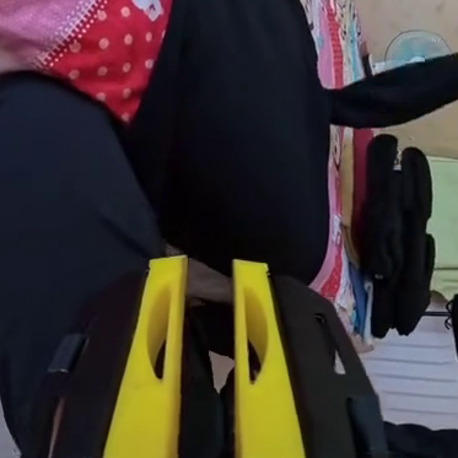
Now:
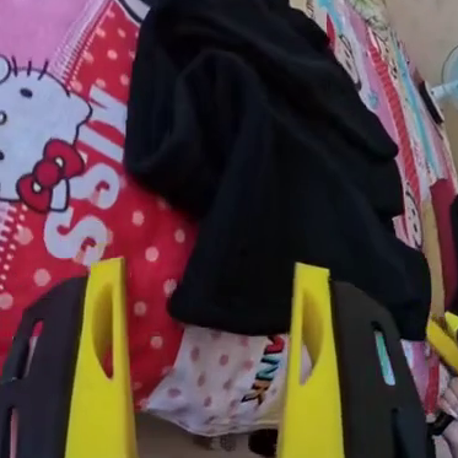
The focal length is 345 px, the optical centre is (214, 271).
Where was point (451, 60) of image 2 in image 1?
[398, 41]
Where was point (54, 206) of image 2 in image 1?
out of view
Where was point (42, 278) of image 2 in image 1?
[125, 13]
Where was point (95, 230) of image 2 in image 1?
[156, 5]
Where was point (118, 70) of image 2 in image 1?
out of view
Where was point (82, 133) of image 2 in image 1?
out of view
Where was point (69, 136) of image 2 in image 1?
out of view
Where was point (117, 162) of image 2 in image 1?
out of view
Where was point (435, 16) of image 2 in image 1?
[394, 1]
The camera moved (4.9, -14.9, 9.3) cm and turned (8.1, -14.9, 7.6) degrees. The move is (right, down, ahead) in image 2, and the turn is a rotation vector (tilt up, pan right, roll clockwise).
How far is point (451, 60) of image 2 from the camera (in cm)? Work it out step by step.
Match in image 1: (398, 41)
Lens distortion: too large to triangulate
Depth by eye: about 112.2 cm
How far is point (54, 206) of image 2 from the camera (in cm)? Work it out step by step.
Match in image 1: out of view, so can't triangulate
Depth by eye: about 14.9 cm
